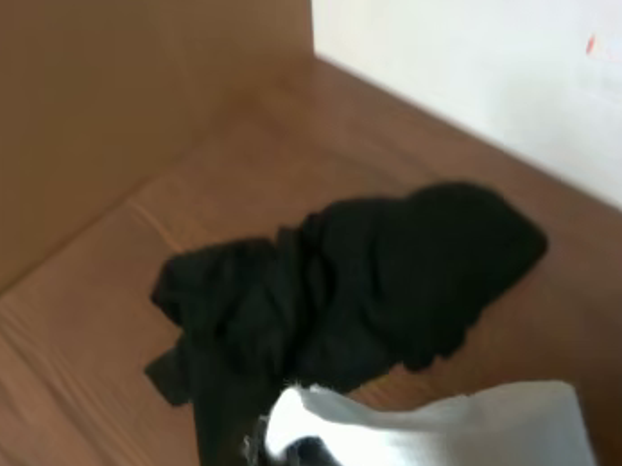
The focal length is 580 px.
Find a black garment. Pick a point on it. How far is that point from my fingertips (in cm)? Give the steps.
Where the fingertips would meet: at (272, 445), depth ≈ 9.5 cm
Black garment: at (336, 302), depth ≈ 55.8 cm
Forward = object depth - fingertip depth = 55.8 - 9.5 = 46.3 cm
Right of the fingertips ≈ 5.6 cm
Down from the fingertips ≈ 2.6 cm
Total distance = sqrt(forward^2 + right^2 + down^2) = sqrt(46.3^2 + 5.6^2 + 2.6^2) = 46.7 cm
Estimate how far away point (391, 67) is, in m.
0.735
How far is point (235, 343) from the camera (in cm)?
50.7
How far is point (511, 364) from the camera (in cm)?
53.7
